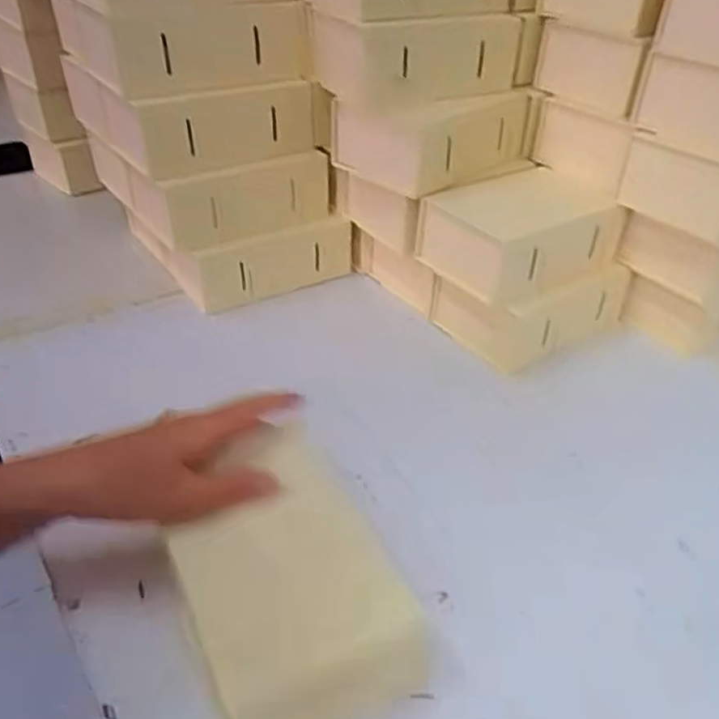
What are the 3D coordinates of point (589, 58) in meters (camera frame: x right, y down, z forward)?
(0.201, -0.263, 0.569)

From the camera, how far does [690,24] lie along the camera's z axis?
477 mm

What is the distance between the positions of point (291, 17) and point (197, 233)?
201 millimetres

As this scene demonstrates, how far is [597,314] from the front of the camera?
0.575 metres

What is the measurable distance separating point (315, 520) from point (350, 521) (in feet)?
0.066

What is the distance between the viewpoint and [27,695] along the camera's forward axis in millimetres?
1034

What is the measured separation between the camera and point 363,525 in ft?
1.220

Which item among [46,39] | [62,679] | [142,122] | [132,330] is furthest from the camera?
[62,679]

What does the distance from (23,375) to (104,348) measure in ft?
0.224

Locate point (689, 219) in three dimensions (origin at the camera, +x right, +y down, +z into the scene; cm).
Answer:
(26.4, -11.2, 51.4)

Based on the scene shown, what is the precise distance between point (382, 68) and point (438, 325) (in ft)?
0.741

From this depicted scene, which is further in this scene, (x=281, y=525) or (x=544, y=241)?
(x=544, y=241)

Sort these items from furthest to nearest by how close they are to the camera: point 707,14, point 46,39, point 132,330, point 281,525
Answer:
point 46,39 → point 132,330 → point 707,14 → point 281,525

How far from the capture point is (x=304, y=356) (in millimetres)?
601

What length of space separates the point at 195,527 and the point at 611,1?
1.695 ft

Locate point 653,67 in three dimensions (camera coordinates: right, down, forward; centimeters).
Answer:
(23.2, -23.0, 50.9)

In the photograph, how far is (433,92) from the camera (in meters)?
0.561

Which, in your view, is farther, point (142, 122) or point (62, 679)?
point (62, 679)

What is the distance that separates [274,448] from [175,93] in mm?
311

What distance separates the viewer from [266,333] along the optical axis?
61.2 cm

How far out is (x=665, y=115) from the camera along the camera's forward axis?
0.516 meters

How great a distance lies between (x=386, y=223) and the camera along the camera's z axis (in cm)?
59.9

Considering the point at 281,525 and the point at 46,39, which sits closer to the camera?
the point at 281,525
